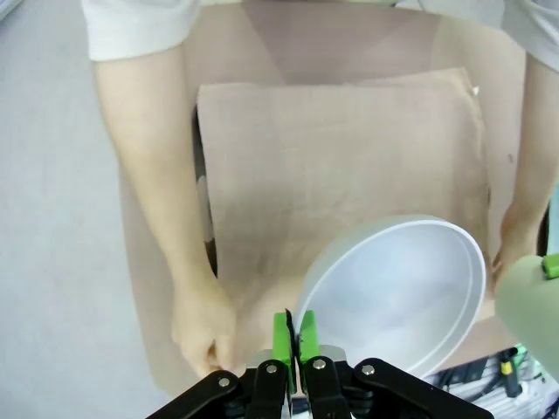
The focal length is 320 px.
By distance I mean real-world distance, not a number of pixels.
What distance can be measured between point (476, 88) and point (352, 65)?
0.253m

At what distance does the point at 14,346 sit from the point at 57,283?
1.395 ft

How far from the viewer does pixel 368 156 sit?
43.1 cm

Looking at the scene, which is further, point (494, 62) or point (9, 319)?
point (9, 319)

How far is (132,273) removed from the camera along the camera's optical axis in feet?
1.314

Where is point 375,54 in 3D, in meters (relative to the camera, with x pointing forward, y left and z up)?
(0.422, -0.153, 0.246)

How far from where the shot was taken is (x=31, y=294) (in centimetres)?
92.7

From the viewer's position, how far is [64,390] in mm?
968

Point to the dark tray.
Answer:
(198, 140)

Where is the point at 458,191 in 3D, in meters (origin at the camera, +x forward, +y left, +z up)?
(0.467, -0.309, 0.041)

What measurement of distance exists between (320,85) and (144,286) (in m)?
0.370

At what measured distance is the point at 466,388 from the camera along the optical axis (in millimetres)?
681

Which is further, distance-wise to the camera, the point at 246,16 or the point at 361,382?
the point at 246,16

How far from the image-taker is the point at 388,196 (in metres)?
0.442

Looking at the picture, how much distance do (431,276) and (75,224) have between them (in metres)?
1.096

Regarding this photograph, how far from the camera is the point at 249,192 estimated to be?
0.413 m

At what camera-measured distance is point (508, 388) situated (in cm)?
63.2

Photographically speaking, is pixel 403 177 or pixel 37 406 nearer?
pixel 403 177
